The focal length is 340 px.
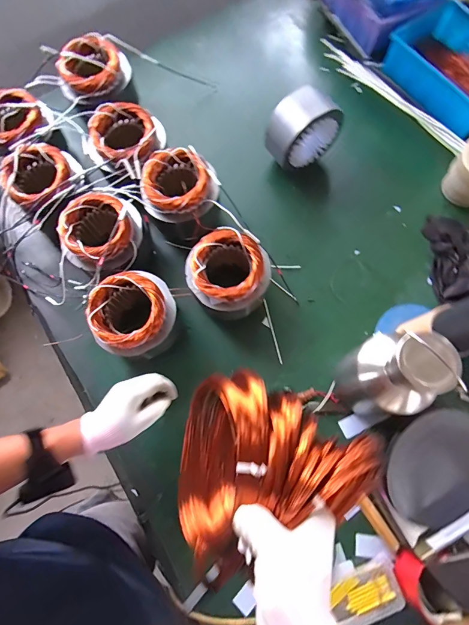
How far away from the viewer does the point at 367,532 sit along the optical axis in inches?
23.22

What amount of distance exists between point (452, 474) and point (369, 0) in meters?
1.033

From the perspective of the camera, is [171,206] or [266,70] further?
[266,70]

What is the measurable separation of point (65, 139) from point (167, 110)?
10.69 inches

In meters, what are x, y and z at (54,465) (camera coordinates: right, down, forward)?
(-0.247, 0.209, 0.465)

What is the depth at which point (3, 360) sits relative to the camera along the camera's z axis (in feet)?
4.652

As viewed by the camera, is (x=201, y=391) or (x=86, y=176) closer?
(x=201, y=391)

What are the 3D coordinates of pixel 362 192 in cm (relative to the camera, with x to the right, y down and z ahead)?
(28.9, -27.1, 76.6)

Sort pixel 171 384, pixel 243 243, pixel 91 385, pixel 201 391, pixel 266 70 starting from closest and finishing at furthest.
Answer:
1. pixel 201 391
2. pixel 171 384
3. pixel 243 243
4. pixel 91 385
5. pixel 266 70

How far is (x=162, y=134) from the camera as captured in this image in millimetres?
707

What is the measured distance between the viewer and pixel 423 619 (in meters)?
0.532

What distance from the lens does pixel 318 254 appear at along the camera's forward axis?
73.8cm

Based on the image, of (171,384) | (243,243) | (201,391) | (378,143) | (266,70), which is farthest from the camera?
(266,70)

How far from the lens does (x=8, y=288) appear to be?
1466 millimetres

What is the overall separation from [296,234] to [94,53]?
597 millimetres

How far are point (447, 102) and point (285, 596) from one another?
0.977m

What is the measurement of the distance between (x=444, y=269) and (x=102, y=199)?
2.276 feet

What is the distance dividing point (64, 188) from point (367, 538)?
0.830 m

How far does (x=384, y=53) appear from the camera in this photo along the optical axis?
2.754ft

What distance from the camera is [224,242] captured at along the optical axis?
2.009ft

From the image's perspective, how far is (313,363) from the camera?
2.276 ft

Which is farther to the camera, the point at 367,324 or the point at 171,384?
the point at 367,324

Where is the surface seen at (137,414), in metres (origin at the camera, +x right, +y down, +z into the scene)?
(-0.141, 0.148, 0.493)
